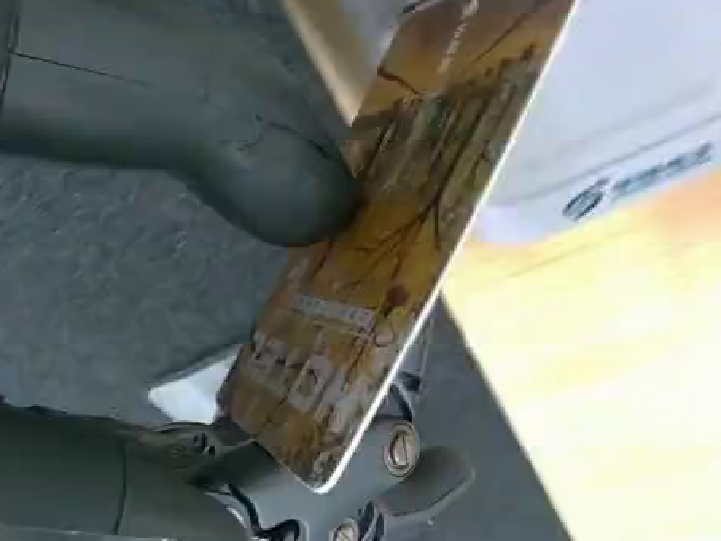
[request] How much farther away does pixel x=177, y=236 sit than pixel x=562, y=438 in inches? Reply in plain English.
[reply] The additional distance from the camera to pixel x=177, y=236, beyond pixel x=562, y=438, is 33.0 inches.
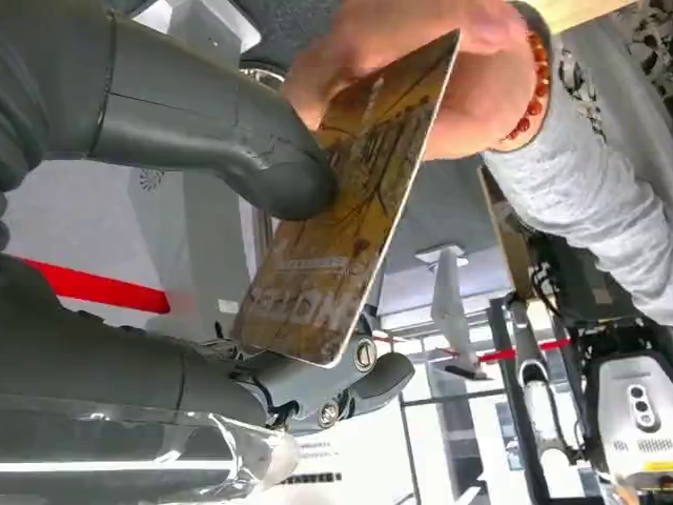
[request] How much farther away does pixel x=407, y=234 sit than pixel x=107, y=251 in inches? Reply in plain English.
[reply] The additional distance from the camera to pixel x=407, y=234, beyond pixel x=107, y=251, is 23.1 inches.
